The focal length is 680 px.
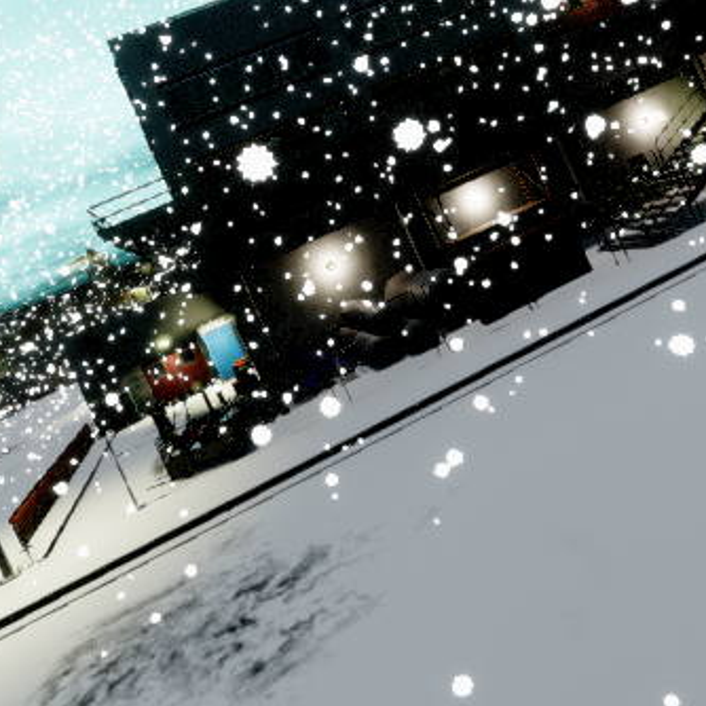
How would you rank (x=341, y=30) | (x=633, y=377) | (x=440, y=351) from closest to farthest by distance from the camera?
(x=633, y=377)
(x=440, y=351)
(x=341, y=30)

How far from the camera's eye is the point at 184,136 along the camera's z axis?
2567 centimetres

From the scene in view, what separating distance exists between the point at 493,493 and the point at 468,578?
212 cm

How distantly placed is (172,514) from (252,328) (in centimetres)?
1107

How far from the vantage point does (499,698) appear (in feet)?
25.1

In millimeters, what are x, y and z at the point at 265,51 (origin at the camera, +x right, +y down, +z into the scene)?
(-3650, -12433, 26007)

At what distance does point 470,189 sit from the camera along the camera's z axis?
28.5 m

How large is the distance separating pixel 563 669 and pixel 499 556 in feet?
7.74

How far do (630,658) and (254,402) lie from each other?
18.0 m

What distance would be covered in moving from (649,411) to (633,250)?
12405mm

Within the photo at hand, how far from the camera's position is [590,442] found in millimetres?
11823

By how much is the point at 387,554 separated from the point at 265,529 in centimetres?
387

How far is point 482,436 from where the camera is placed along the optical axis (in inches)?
552

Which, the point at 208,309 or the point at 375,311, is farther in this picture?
the point at 208,309

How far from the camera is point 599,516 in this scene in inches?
386

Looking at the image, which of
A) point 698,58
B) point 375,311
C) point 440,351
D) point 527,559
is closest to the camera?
point 527,559

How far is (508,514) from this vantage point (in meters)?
10.9

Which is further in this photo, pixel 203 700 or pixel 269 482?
pixel 269 482

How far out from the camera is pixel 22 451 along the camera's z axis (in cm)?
4270

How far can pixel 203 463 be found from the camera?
778 inches

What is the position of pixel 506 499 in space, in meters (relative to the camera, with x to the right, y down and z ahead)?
(2.36, 2.18, 11.31)

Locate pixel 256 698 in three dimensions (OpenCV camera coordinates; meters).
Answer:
(-1.25, 4.23, 9.39)

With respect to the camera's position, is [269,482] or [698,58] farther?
[698,58]
